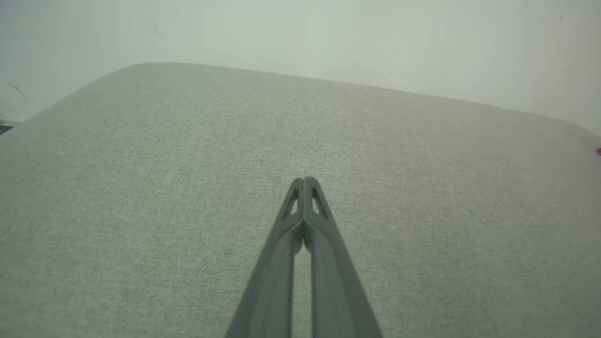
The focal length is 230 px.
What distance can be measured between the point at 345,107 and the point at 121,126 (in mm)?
271

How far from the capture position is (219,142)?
22.8 centimetres

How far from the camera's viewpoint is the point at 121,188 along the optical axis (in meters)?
0.180

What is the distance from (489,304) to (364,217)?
0.108 metres

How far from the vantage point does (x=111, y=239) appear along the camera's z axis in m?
0.152

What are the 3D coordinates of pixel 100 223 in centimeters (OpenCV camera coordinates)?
(-14.6, 3.3, 15.8)

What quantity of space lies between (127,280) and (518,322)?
0.269 meters

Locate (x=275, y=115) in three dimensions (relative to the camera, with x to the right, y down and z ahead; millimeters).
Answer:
(-32, -78, 276)

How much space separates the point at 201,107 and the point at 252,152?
0.110 meters

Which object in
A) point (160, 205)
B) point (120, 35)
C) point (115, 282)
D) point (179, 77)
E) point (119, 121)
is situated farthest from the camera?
point (120, 35)

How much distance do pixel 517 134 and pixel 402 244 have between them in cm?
32.0

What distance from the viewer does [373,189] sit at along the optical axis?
20.9 cm

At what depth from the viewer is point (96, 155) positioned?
20.2 cm

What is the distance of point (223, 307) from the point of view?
136mm

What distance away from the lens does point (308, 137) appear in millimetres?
248

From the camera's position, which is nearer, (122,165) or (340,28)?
(122,165)

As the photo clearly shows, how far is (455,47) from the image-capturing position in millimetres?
557

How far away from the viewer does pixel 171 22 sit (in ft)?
1.671

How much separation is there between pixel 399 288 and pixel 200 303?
5.24 inches

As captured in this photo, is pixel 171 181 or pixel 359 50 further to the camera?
pixel 359 50

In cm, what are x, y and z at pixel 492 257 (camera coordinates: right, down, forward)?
(15.8, 6.5, 18.1)

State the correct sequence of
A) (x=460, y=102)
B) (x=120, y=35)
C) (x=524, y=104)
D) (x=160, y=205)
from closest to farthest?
(x=160, y=205), (x=460, y=102), (x=120, y=35), (x=524, y=104)
